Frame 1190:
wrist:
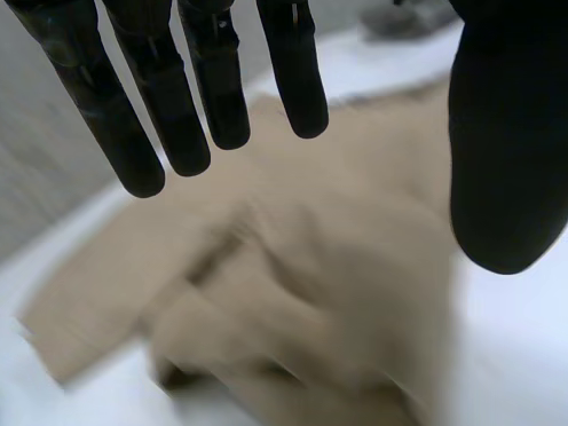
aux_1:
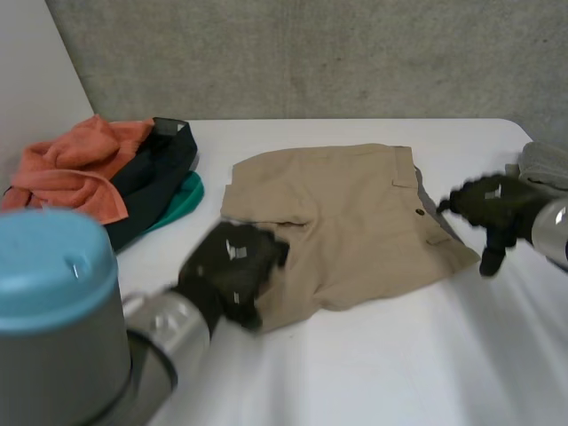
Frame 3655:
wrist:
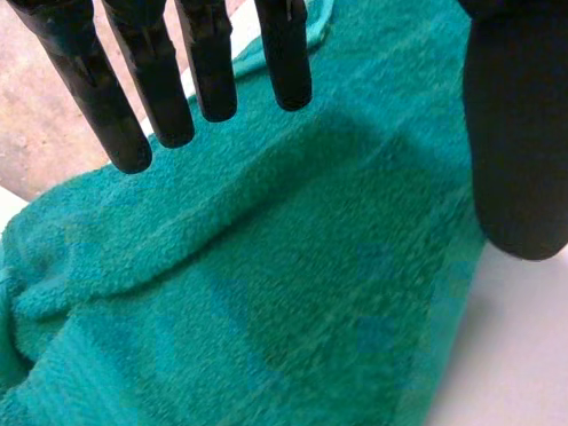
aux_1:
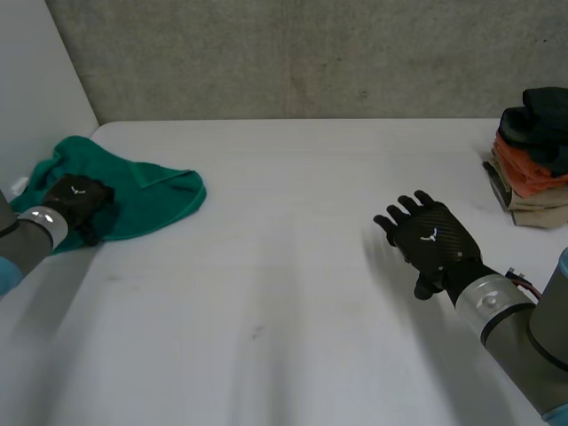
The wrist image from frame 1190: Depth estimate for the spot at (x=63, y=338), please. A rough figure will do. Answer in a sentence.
From the lens, the spot at (x=63, y=338) is about 37cm away.

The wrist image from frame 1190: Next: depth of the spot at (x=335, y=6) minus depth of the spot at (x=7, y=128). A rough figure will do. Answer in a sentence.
Behind the spot at (x=7, y=128), at a greater camera distance, sits the spot at (x=335, y=6), by 40cm.

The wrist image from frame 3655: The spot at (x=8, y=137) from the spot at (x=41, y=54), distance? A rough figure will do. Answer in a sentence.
The 3D distance between the spot at (x=8, y=137) and the spot at (x=41, y=54) comes to 10cm.

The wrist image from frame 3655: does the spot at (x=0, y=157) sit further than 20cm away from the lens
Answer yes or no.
yes

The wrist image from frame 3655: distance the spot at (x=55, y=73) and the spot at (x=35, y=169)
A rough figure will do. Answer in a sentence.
A straight line from the spot at (x=55, y=73) to the spot at (x=35, y=169) would be 11cm long.

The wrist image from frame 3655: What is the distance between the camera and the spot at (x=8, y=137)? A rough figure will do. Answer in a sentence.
From where the picture was taken, the spot at (x=8, y=137) is about 50cm away.

